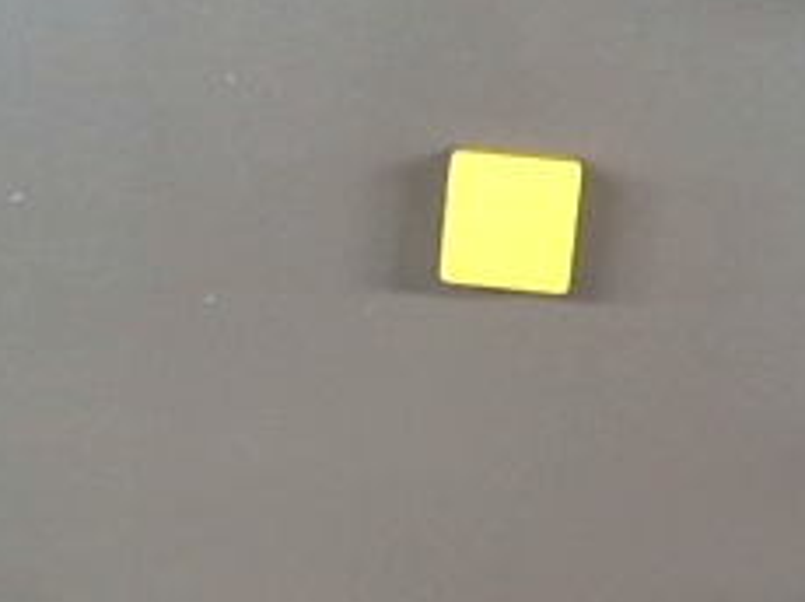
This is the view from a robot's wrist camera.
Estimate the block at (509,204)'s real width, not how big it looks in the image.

Close to 49 mm.

